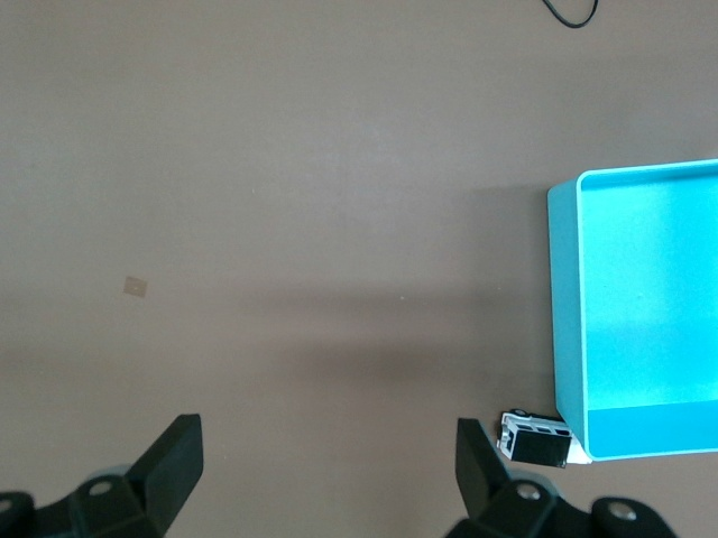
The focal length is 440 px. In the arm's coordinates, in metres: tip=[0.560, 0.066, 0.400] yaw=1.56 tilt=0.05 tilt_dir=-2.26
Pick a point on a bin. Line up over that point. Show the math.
Bin: at (565, 337)
Going straight down, the gripper lands at: (362, 289)
Error right in the image ≈ 0.243 m
Error up in the image ≈ -0.052 m
Image right, in the arm's axes = (cos(yaw), sin(yaw)) = (cos(1.56), sin(1.56)) = (0.011, 1.000)
Image up, in the arm's axes = (-sin(yaw), cos(yaw)) = (-1.000, 0.011)
Move = error right × image right + error up × image up = 0.243 × (0.011, 1.000) + (-0.052) × (-1.000, 0.011) = (0.055, 0.242) m
Target = tip + move = (0.560, 0.066) + (0.055, 0.242) = (0.615, 0.308) m
Length of the move = √(0.055² + 0.242²) = 0.248 m
Lined up before moving (within 0.02 m)? 0.248 ≥ 0.02, so no
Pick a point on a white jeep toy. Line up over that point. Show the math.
White jeep toy: at (535, 438)
Going straight down, the gripper lands at: (362, 289)
Error right in the image ≈ 0.211 m
Error up in the image ≈ -0.179 m
Image right, in the arm's axes = (cos(yaw), sin(yaw)) = (cos(1.56), sin(1.56)) = (0.011, 1.000)
Image up, in the arm's axes = (-sin(yaw), cos(yaw)) = (-1.000, 0.011)
Move = error right × image right + error up × image up = 0.211 × (0.011, 1.000) + (-0.179) × (-1.000, 0.011) = (0.181, 0.209) m
Target = tip + move = (0.560, 0.066) + (0.181, 0.209) = (0.741, 0.275) m
Length of the move = √(0.181² + 0.209²) = 0.276 m
Lined up before moving (within 0.02 m)? 0.276 ≥ 0.02, so no
